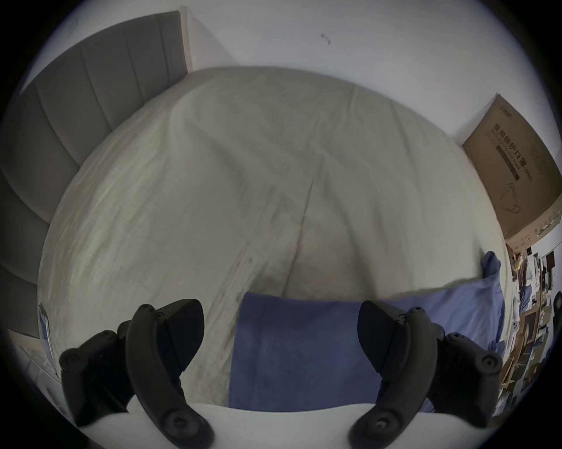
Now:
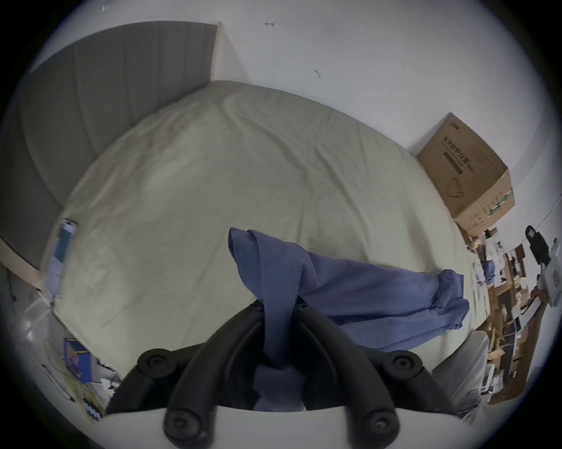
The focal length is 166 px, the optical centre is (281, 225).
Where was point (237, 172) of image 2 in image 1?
[142, 274]
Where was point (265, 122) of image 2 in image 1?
[227, 122]
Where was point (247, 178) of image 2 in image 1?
[154, 292]
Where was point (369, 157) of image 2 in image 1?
[420, 166]
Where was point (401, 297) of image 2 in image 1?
out of view
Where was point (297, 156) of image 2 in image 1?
[268, 205]
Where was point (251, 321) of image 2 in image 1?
on the gripper
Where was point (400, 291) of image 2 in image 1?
out of view
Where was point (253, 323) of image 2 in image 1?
on the gripper
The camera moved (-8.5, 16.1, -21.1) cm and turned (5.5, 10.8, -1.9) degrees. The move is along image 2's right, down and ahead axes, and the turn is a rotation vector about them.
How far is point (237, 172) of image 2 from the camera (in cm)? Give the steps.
Same point in image 1: (142, 274)
Lens distortion: too large to triangulate
Depth by eye ≈ 30.7 cm
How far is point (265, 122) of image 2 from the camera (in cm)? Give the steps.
Same point in image 1: (227, 122)
Lens distortion: too large to triangulate
Depth by eye ≈ 44.9 cm
